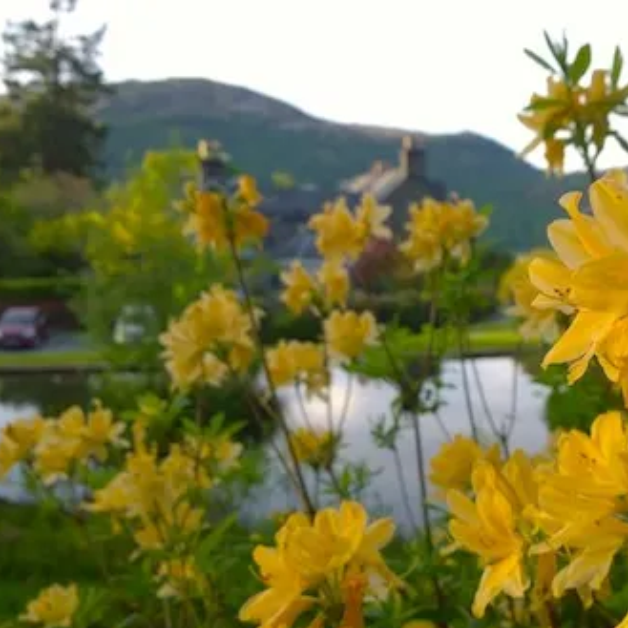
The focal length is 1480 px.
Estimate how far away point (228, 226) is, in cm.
157.6
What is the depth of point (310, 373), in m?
1.696
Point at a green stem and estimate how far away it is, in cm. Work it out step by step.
Location: (272, 384)
Endpoints: (230, 239), (310, 514)
Apparent span = sqrt((310 - 230)^2 + (514 - 239)^2) = 286 px
True span ≈ 30.0 cm
Depth = focal length * true span / apparent span = 1480 * 30.0 / 286 = 155.2 cm
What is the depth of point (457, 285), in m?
1.642
